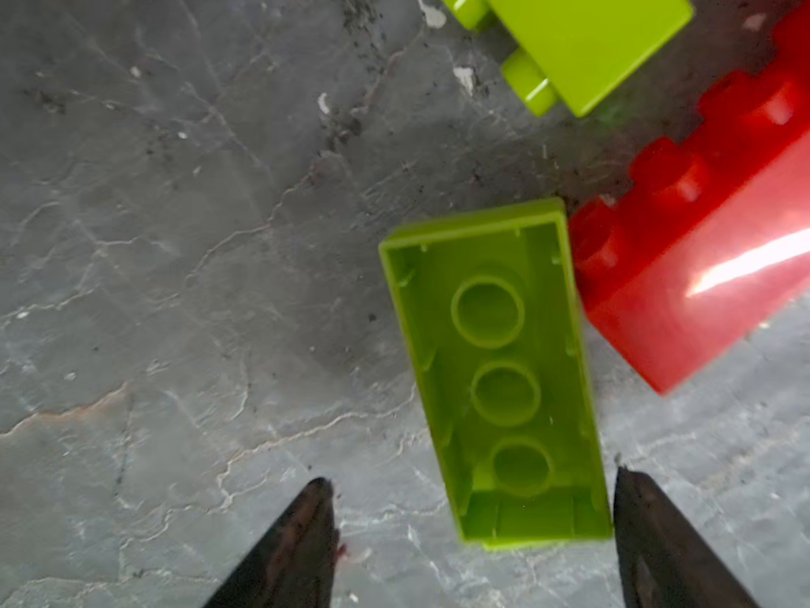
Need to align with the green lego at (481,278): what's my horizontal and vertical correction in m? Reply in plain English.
The planar move that aligns the end effector with the green lego at (481,278) is 0.001 meters to the right and 0.044 meters up.
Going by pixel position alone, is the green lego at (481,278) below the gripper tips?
No.
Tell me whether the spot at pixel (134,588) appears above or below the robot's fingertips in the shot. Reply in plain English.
In the shot, the spot at pixel (134,588) is below the robot's fingertips.
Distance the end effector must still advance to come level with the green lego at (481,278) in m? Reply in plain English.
For the fingertips to be even with the green lego at (481,278), the arm must advance 0.011 meters.
